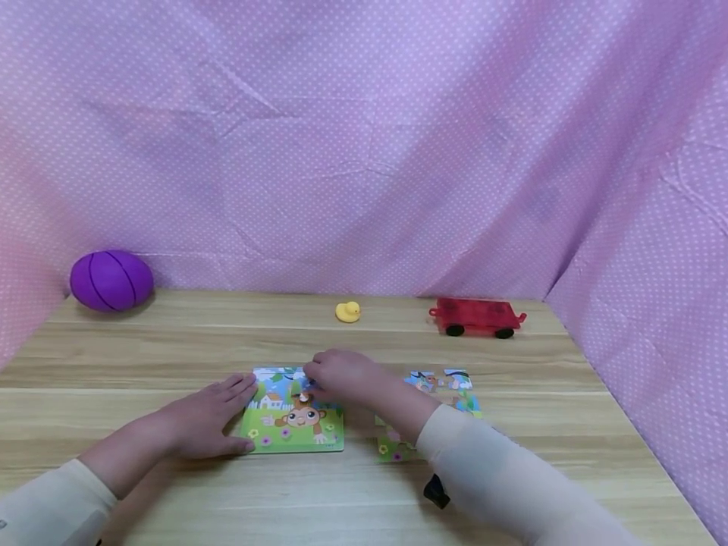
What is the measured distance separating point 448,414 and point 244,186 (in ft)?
1.694

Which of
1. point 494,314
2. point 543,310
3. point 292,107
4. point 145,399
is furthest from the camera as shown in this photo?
point 543,310

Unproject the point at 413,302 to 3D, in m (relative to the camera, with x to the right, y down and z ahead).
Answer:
(0.107, 0.072, 0.762)

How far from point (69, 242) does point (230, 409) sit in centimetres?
47.0

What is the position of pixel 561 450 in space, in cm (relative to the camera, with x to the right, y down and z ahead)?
(29.3, 29.3, 52.5)

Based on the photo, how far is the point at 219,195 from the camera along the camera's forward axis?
2.062ft

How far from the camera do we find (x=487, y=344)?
2.240ft

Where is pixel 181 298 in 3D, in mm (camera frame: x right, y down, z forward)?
(-369, 58, 707)

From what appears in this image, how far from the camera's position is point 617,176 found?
635 mm

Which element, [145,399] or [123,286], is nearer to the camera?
[145,399]

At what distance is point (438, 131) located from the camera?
1.744 ft

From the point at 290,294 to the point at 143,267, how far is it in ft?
0.916

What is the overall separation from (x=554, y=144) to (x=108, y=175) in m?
0.721

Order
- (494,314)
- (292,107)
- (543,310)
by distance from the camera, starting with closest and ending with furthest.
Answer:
(292,107)
(494,314)
(543,310)

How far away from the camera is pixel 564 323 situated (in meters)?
0.740

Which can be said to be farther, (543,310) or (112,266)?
(543,310)

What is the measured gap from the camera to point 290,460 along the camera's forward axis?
47.5 cm

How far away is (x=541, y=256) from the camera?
0.725 meters

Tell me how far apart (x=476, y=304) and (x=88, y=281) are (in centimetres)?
70.1

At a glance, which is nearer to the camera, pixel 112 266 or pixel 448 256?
pixel 112 266

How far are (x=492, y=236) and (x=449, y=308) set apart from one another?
176mm

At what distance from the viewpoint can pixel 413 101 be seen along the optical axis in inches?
19.94

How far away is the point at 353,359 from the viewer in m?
0.488
